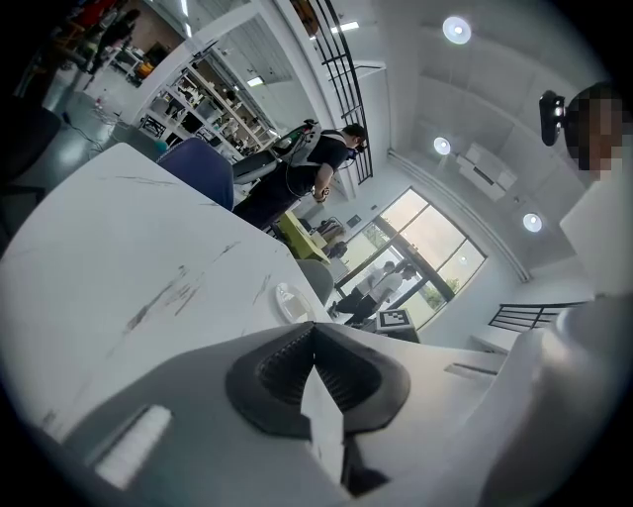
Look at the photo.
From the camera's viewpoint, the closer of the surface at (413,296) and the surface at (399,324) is the surface at (399,324).
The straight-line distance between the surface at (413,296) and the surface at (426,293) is 0.38m.
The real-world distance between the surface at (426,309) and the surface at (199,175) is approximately 5.00m.
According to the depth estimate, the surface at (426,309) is 3.42m from the camera.
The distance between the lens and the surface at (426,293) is 3.52m.
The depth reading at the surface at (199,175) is 0.49m.
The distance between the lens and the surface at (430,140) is 3.27m.
